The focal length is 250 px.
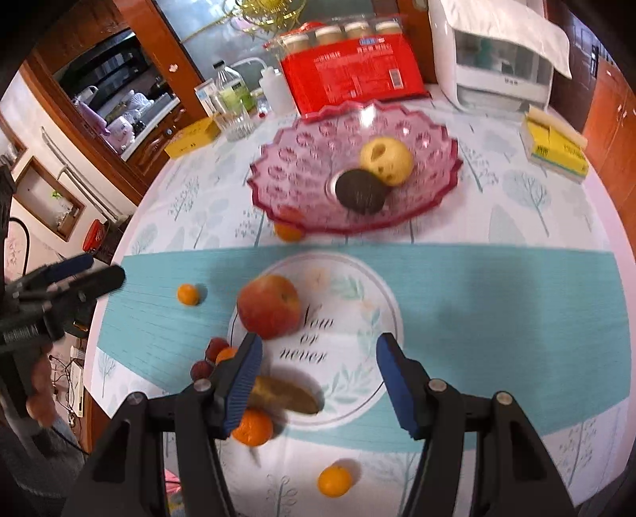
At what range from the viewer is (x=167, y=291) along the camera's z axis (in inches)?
13.77

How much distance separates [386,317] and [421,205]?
0.119 m

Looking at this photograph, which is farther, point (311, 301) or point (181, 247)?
point (181, 247)

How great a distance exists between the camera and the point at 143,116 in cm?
102.8

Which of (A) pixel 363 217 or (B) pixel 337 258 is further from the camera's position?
(B) pixel 337 258

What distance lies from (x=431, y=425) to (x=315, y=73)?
0.538 metres

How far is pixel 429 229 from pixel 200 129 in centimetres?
62.5

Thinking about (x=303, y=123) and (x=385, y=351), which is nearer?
(x=385, y=351)

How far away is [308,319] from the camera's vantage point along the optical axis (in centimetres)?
26.6

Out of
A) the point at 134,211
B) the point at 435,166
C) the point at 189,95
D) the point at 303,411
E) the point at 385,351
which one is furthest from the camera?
the point at 134,211

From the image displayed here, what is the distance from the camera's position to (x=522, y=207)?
0.245m

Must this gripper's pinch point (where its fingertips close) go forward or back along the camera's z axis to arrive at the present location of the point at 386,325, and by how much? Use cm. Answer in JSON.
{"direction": "forward", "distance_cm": 11.1}

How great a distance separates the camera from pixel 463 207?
0.272 m

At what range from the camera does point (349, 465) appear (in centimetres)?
18.5

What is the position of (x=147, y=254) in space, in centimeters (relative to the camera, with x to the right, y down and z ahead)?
(-35.8, -4.0, 41.5)

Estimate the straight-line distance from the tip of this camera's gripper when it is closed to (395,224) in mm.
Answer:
132

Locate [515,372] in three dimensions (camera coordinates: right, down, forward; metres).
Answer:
(0.204, 0.102, 0.175)

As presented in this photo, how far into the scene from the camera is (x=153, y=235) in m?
0.439

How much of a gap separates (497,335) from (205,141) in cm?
74.6

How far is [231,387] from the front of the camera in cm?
7.4

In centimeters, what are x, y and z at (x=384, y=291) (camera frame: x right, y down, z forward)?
(7.1, 1.9, 25.7)

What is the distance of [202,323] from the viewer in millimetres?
302

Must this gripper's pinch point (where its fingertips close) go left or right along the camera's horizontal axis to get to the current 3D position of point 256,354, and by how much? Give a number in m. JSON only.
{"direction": "left", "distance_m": 0.029}

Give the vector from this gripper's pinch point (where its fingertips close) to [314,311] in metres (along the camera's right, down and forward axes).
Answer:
(-0.006, 0.006, 0.139)

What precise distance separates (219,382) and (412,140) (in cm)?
36.9

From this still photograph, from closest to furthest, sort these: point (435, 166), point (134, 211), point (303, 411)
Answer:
1. point (303, 411)
2. point (435, 166)
3. point (134, 211)

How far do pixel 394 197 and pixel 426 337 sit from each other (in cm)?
18.2
